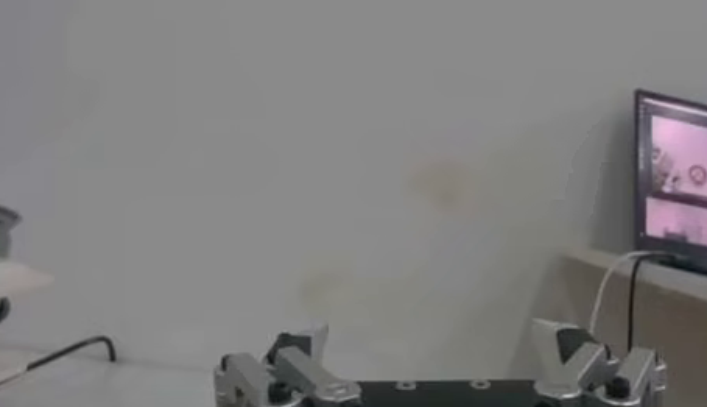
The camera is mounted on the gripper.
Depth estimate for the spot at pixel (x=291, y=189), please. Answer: 29.5 inches
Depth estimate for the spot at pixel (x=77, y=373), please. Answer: 26.5 inches
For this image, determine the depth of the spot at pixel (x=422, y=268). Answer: 29.6 inches
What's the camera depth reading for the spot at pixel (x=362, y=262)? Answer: 29.6 inches
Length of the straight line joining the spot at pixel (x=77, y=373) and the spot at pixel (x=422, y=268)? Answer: 18.5 inches
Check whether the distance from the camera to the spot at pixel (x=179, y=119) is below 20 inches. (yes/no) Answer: no
